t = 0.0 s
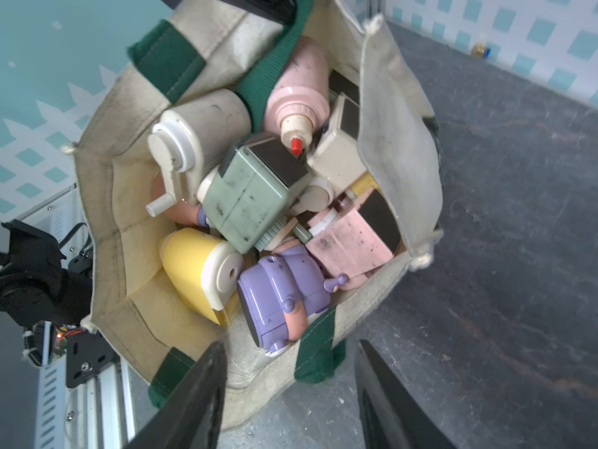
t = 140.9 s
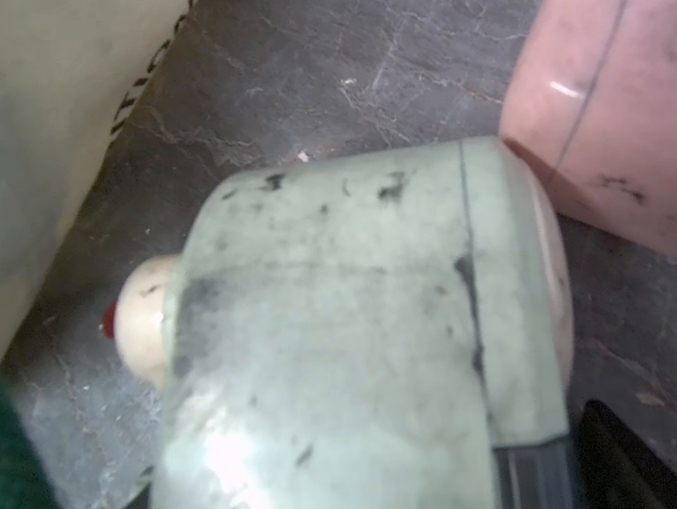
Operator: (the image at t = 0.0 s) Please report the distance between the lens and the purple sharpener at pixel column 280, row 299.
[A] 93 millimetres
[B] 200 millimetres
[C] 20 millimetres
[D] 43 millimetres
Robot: B
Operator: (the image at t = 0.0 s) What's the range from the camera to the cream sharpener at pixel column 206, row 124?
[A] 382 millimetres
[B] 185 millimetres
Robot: B
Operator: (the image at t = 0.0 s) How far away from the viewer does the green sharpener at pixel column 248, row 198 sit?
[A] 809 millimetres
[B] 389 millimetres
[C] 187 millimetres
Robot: C
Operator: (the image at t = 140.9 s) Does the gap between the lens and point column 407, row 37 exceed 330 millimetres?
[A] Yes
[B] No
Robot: B
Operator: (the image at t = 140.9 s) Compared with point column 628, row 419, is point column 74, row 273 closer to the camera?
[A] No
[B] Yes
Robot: A
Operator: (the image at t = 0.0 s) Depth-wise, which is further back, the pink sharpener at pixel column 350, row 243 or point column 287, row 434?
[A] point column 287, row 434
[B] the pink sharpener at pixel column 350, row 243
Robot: A
